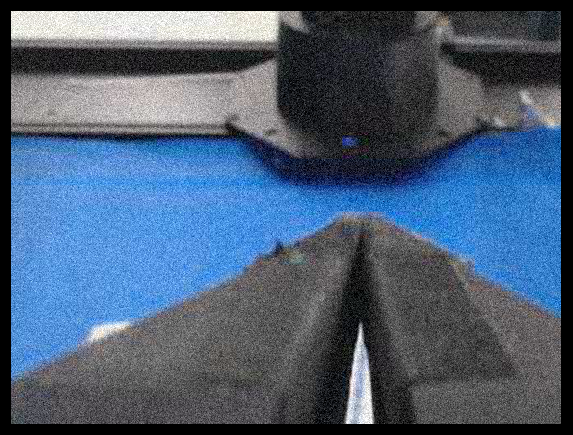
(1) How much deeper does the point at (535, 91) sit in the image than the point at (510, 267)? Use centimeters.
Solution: 25.5 cm
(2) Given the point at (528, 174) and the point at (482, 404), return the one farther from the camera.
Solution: The point at (528, 174)
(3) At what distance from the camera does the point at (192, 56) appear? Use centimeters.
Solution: 100.1 cm
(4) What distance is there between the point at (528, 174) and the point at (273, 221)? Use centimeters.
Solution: 20.7 cm
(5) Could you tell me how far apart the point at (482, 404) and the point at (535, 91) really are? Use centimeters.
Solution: 92.0 cm
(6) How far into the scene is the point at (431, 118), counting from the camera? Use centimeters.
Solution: 85.4 cm
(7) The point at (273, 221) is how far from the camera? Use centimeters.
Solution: 76.7 cm
